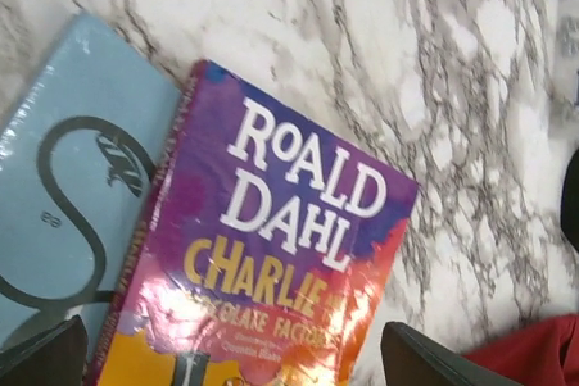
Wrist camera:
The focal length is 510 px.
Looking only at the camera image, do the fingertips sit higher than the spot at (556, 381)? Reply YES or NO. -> YES
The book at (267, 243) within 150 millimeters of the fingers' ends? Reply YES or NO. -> YES
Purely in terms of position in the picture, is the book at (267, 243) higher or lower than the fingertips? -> higher
